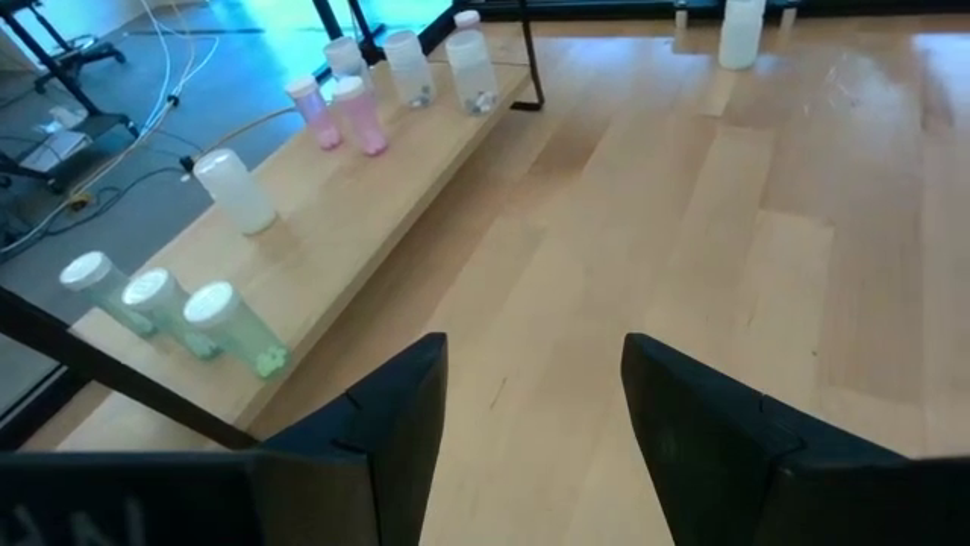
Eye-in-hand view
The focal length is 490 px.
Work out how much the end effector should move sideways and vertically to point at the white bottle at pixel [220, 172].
left: 210mm; up: 6mm
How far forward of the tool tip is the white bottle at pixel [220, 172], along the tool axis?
approx. 267mm
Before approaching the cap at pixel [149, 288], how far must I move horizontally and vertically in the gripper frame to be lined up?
left: 203mm; down: 44mm
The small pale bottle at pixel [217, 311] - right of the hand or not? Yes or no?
no
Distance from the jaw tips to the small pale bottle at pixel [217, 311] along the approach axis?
approx. 131mm
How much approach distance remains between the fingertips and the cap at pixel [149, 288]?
approx. 158mm
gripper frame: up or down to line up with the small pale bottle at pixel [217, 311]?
down
